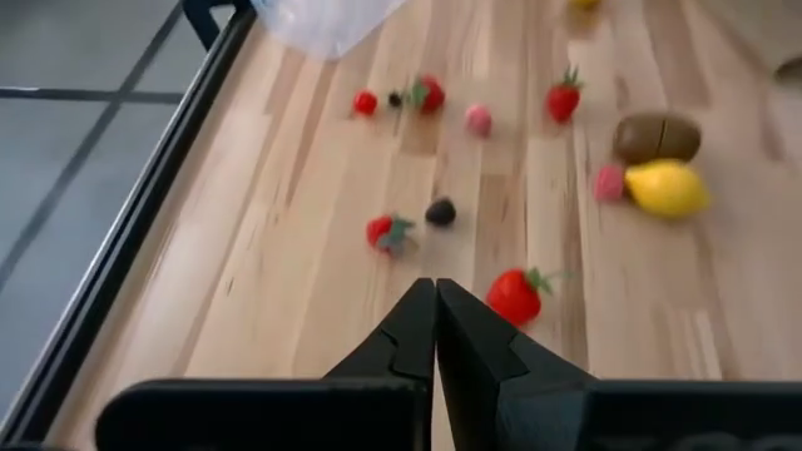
Suppose you stand behind the camera facing the same way. Which shoulder, left or right, is the strawberry at [564, 93] farther from?
left
Is the strawberry at [564, 93]'s pixel x-coordinate less than half the image width?
no
